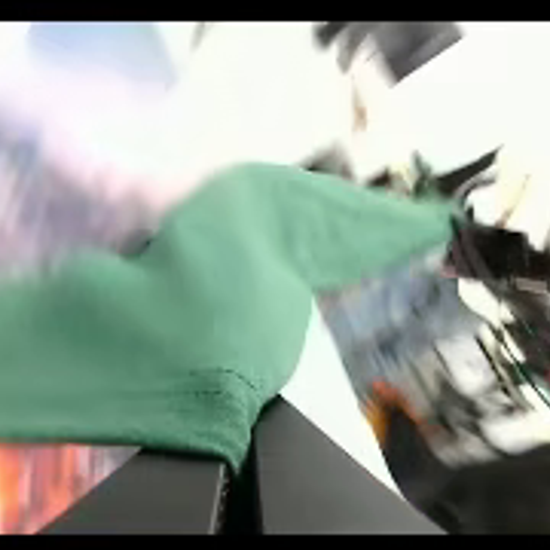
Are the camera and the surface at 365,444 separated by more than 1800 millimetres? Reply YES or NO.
NO
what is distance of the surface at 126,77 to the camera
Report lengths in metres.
About 1.076 metres from the camera.
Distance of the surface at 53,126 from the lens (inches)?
Around 33.9 inches.
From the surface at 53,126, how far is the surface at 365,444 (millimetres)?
Approximately 677 millimetres.
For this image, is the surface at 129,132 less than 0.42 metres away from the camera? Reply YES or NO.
NO
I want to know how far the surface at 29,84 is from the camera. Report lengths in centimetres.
The surface at 29,84 sits about 85.7 centimetres away.
